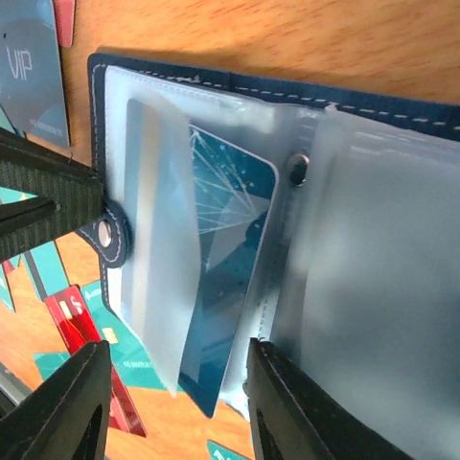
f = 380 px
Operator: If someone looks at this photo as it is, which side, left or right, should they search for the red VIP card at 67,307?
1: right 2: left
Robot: 2
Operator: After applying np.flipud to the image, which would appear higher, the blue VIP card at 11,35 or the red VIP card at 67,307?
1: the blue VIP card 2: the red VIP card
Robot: 2
